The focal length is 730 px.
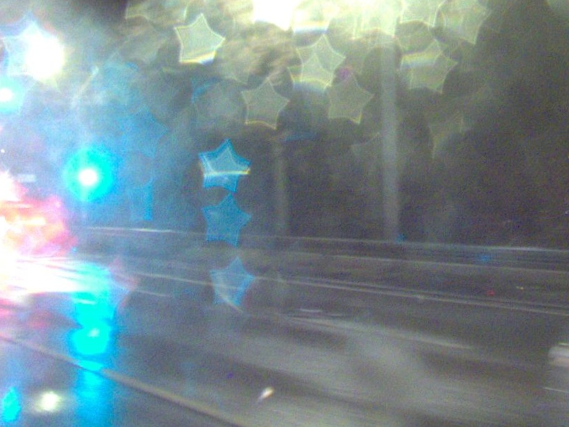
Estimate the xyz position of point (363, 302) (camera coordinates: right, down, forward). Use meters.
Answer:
(1.25, 1.37, 11.58)

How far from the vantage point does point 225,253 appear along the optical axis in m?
18.2

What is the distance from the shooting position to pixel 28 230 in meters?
24.4

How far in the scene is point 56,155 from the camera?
49182 mm

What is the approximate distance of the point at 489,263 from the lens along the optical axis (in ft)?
39.4

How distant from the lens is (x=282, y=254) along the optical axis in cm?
1628

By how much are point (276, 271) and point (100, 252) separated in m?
9.72

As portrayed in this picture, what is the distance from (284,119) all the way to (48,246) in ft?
32.9

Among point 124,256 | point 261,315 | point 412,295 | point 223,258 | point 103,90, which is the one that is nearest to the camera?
point 261,315

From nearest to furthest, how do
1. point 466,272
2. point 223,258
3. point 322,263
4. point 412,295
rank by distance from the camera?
point 412,295 → point 466,272 → point 322,263 → point 223,258

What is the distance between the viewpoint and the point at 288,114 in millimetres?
21837

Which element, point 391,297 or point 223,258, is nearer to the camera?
point 391,297

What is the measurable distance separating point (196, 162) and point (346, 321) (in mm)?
37513

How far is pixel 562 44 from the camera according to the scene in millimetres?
20180

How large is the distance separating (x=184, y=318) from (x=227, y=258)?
7895 mm

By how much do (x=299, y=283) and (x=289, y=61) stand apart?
298 inches

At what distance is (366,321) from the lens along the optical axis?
9.38m

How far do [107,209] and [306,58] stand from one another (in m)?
21.0

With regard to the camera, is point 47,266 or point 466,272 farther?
point 47,266

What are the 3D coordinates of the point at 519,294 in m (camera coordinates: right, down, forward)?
(3.57, 1.19, 11.24)

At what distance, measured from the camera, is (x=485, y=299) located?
452 inches

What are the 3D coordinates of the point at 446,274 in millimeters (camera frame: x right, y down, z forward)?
(2854, 1041, 12920)

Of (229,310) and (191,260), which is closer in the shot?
(229,310)
